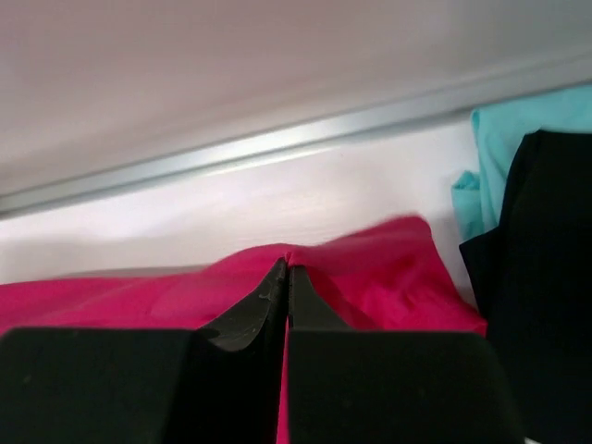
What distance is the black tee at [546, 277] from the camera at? 0.229m.
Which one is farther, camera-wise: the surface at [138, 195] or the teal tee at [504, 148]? The surface at [138, 195].
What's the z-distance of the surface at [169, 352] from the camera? 0.033m.
